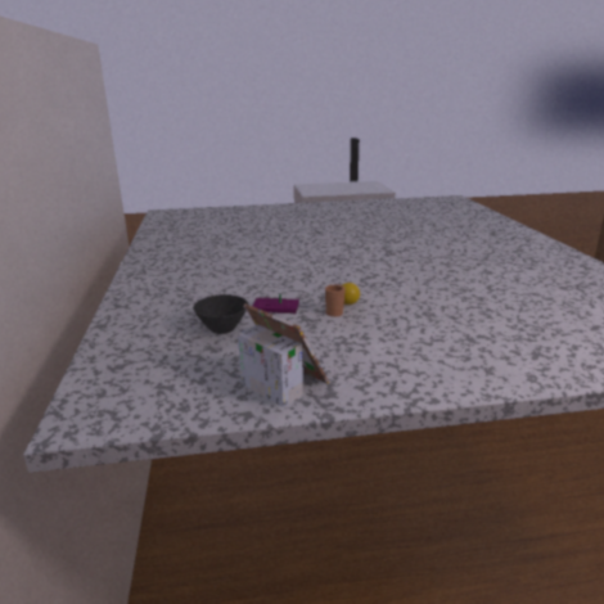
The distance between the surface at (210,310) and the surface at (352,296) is 257 mm.
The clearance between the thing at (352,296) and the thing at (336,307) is 10 mm.
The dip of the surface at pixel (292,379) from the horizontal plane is 90 deg.
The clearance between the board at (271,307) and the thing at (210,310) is 43 mm.
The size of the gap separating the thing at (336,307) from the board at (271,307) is 52 mm.
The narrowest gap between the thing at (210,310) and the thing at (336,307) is 138 mm.
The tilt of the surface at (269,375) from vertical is 0 deg.
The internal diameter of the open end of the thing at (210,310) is 88 mm.
